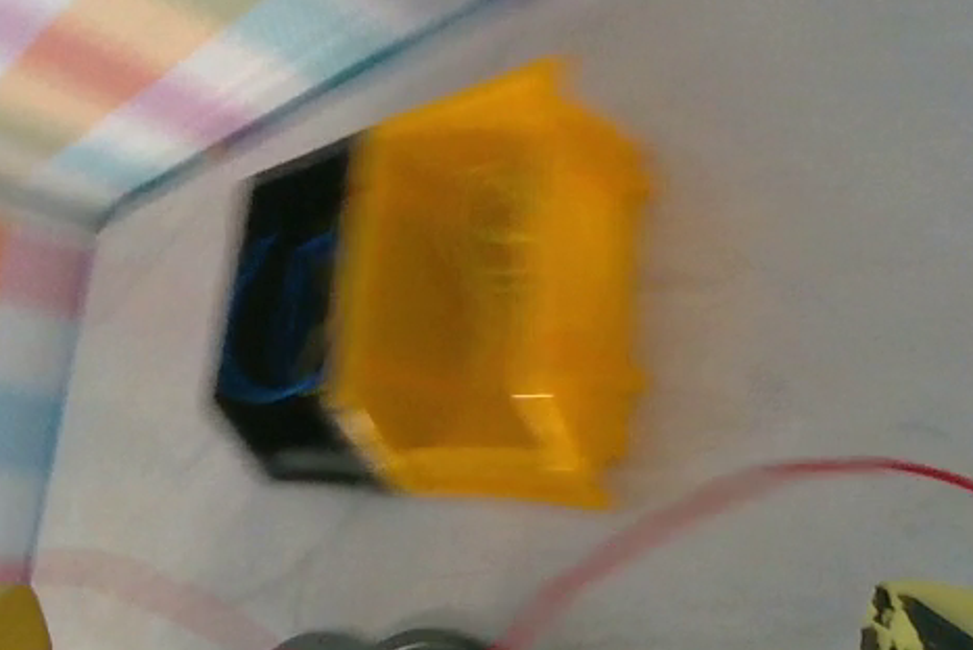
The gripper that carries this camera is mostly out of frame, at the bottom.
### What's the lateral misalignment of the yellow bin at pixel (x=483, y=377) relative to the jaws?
Right by 2.0 cm

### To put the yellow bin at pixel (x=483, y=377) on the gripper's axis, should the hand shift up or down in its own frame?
Down

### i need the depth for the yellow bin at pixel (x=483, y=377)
42.1 cm

